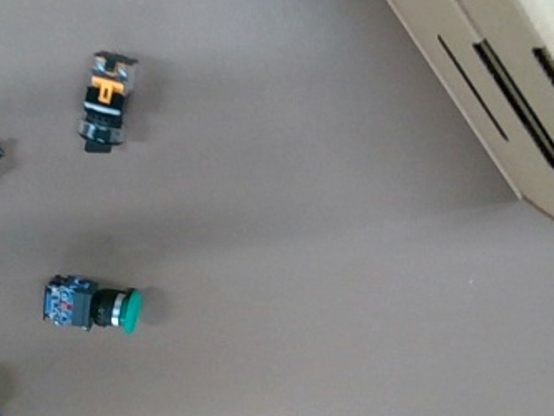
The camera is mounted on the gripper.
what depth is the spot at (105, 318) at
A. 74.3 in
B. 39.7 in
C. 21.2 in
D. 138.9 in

C.

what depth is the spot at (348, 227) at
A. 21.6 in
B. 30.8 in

A.

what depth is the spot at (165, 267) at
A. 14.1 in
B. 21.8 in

B.

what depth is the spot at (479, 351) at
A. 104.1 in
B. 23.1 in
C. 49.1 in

B.

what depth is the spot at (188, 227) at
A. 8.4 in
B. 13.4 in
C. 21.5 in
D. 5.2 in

C.

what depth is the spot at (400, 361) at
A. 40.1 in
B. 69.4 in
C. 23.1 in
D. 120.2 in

C.

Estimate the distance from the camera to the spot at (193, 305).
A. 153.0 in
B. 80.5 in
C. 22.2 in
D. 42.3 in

C.

